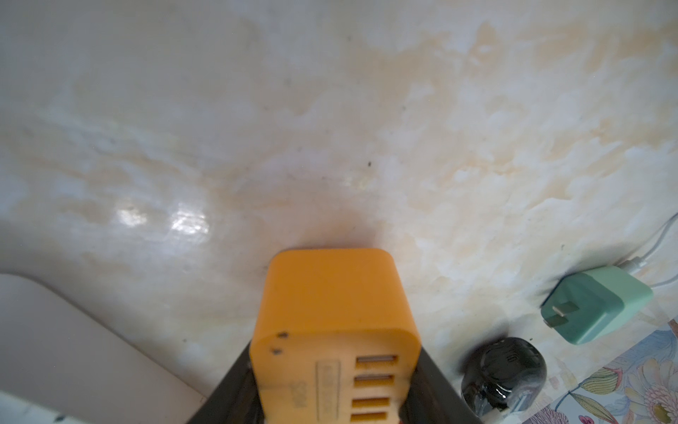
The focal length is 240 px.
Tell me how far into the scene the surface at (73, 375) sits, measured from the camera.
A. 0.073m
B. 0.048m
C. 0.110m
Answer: A
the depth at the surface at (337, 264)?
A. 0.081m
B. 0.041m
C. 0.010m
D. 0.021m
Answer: A
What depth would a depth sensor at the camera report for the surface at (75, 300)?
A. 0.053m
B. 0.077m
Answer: B
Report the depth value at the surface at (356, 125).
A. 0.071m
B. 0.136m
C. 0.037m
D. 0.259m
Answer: A
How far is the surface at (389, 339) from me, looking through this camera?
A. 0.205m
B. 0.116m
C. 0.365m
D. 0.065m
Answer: D
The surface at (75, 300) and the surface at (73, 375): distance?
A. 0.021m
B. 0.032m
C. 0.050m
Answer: A
